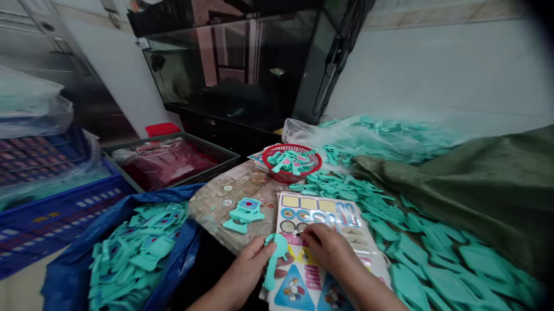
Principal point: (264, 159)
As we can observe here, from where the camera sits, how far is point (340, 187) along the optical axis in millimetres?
438

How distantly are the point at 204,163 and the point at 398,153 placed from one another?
1.121 meters

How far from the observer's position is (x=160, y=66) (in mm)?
984

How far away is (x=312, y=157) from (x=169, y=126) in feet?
5.048

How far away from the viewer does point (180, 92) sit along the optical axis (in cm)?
110.2

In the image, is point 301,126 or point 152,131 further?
point 152,131

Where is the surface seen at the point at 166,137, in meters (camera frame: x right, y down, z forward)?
(-0.910, -0.270, 1.258)

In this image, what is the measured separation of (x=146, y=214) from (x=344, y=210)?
0.640 meters

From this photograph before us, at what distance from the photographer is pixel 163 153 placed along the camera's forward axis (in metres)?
0.928

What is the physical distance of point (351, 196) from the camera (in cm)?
40.1

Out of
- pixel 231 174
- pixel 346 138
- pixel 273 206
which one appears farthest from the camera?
pixel 346 138

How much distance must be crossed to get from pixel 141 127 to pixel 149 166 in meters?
0.936

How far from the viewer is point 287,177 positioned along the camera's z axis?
442 millimetres

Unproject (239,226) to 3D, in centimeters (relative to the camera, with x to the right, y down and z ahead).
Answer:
(-5.9, 21.6, 32.5)

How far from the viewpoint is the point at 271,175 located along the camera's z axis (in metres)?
0.501

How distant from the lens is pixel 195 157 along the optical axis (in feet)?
3.291

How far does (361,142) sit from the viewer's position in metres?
0.678

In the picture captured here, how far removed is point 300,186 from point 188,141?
124.3 centimetres

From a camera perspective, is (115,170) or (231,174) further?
(115,170)

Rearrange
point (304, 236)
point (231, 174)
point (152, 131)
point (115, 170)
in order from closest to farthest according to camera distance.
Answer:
point (304, 236)
point (231, 174)
point (115, 170)
point (152, 131)

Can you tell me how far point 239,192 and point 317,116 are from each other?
36.98 inches

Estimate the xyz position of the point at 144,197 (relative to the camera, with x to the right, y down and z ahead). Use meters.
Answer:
(-0.406, 0.172, 0.458)

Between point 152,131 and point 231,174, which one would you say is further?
point 152,131
